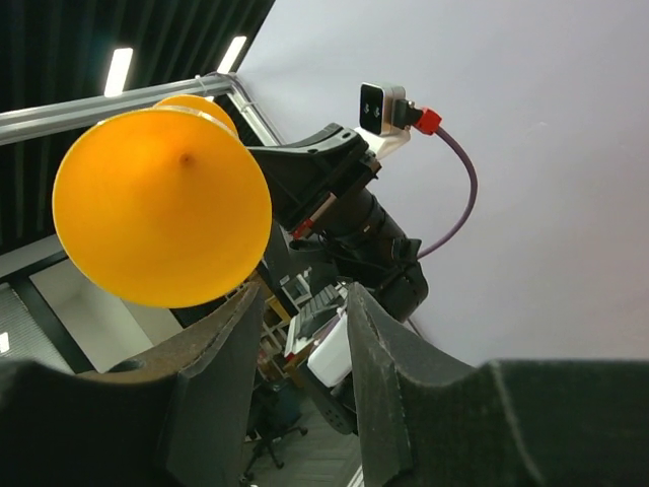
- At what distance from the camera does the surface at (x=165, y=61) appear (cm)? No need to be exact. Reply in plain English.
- The distance between the lens and the surface at (x=165, y=61) is 254cm.
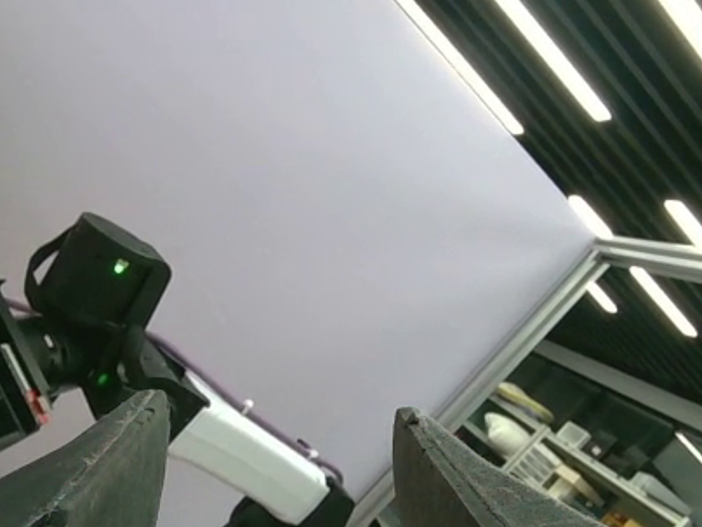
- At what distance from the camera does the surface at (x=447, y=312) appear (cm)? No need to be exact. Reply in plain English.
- The distance between the lens and the surface at (x=447, y=312) is 98cm.
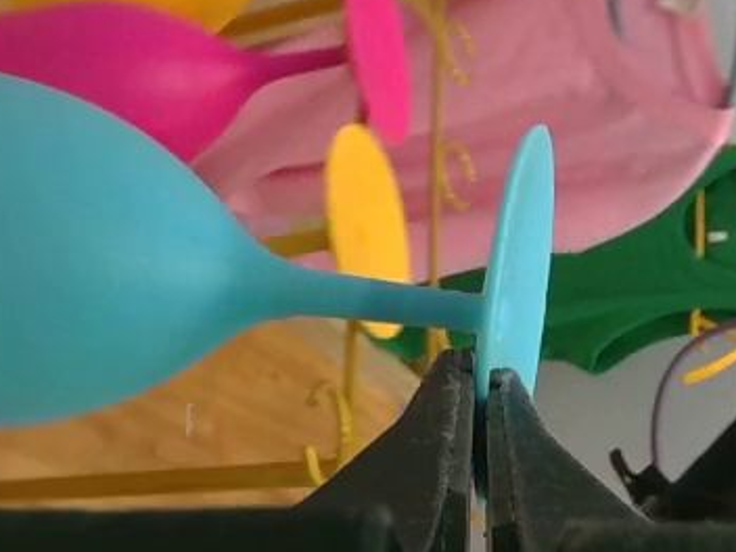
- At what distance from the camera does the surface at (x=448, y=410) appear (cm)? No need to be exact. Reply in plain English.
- The distance between the lens and the surface at (x=448, y=410) is 11cm.
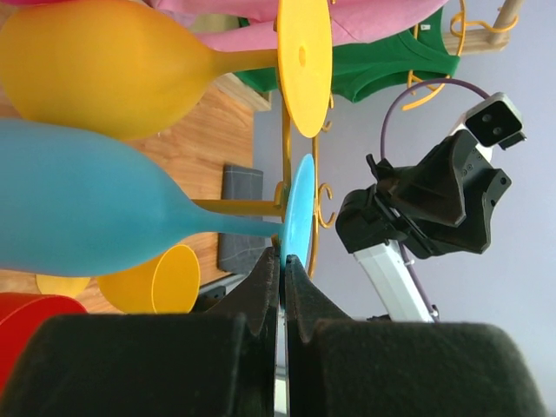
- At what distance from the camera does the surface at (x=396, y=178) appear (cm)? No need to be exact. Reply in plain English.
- The distance between the lens and the surface at (x=396, y=178) is 42cm.
